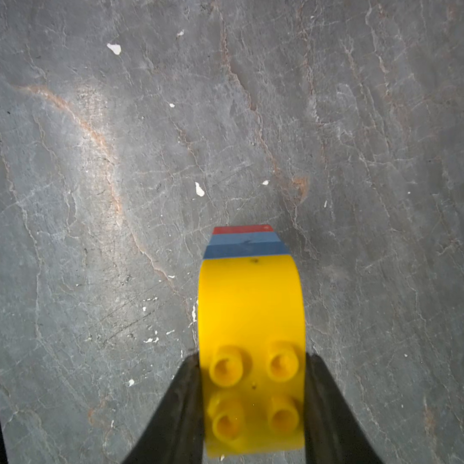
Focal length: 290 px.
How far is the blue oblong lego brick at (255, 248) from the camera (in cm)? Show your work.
Physical span ≈ 3.1 cm
Opposite edges: (204, 252), (286, 247)
Span in pixels = sqrt((286 - 204)^2 + (252 - 247)^2) = 82 px
Depth = focal length * physical span / span in pixels = 290 * 3.1 / 82 = 11.0 cm
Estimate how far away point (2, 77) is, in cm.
21.3
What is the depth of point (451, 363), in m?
0.262
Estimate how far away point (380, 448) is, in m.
0.268
